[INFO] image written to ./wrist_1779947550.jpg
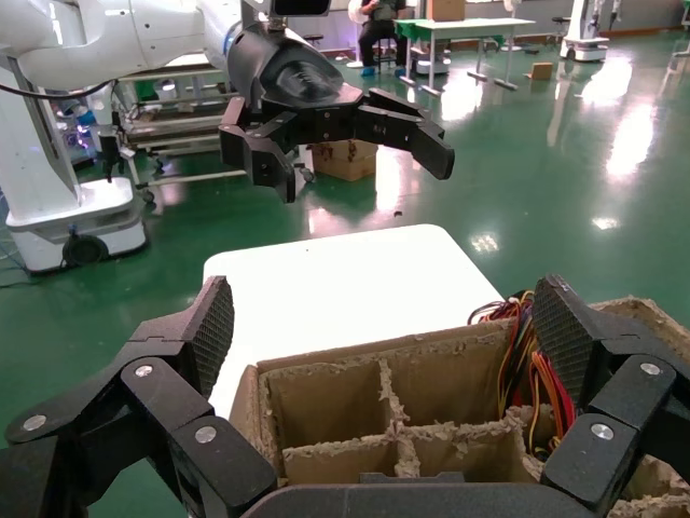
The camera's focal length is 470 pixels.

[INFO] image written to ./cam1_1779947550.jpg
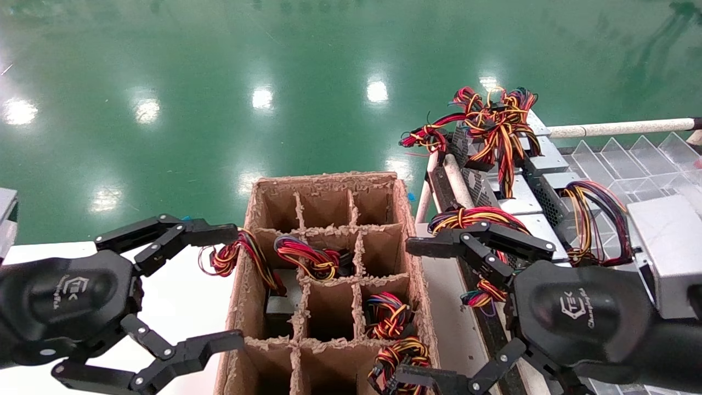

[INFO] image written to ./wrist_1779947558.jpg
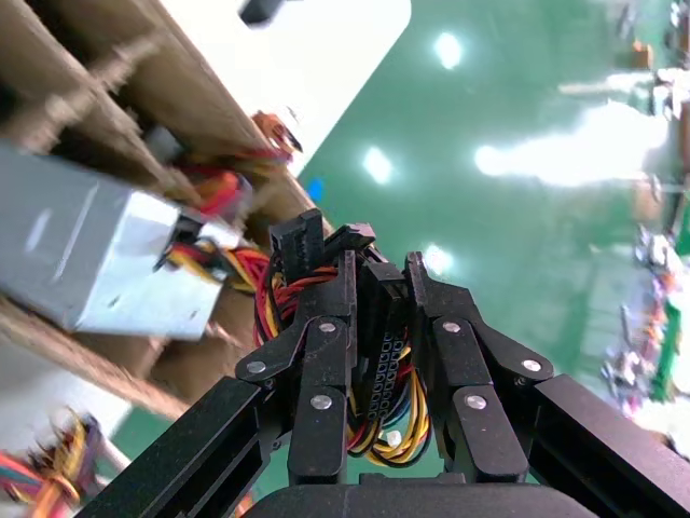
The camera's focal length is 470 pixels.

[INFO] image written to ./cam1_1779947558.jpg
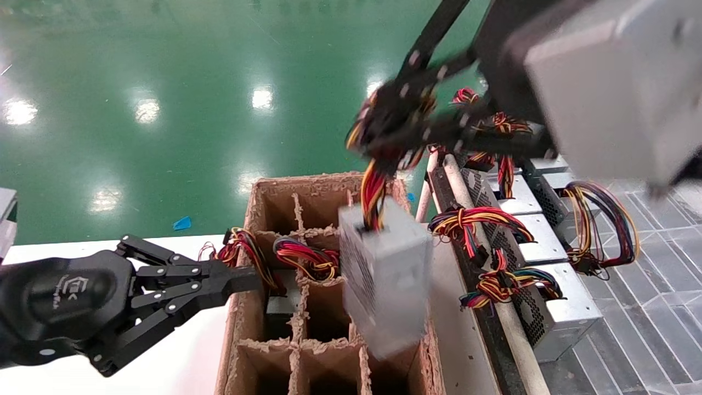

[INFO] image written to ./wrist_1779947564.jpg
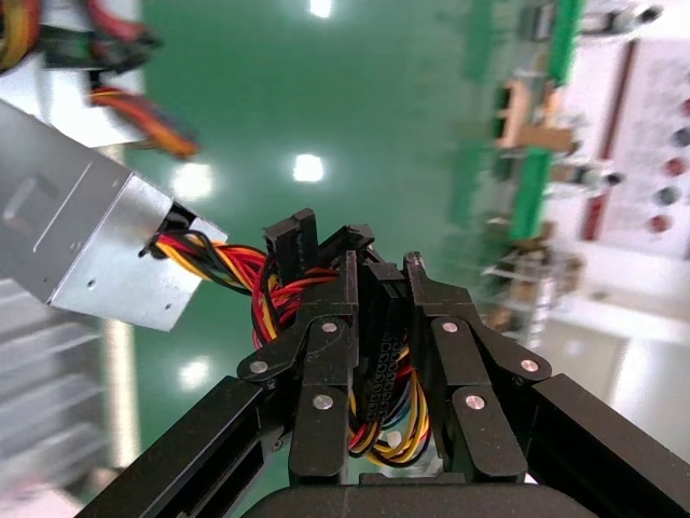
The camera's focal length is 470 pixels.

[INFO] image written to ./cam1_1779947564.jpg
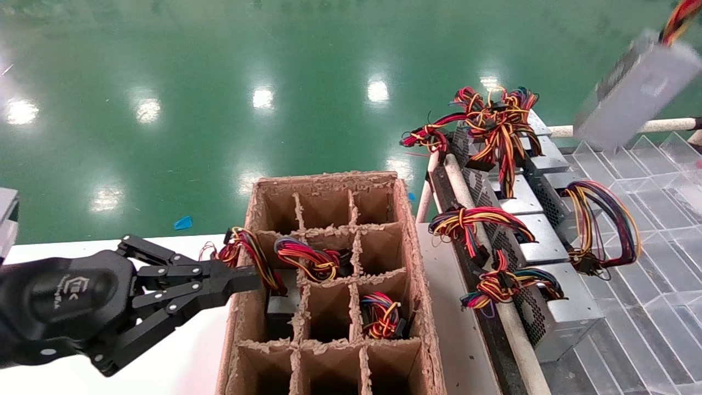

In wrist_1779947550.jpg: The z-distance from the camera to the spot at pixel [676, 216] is 6.4 feet.
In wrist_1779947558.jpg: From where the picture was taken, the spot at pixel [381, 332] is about 0.5 feet away.
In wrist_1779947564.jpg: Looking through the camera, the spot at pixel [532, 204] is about 17.2 feet away.
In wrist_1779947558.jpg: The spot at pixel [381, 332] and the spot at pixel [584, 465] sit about 0.2 feet from each other.
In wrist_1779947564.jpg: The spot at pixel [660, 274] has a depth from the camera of 19.2 feet.
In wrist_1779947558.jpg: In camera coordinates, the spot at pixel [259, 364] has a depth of 0.3 feet.
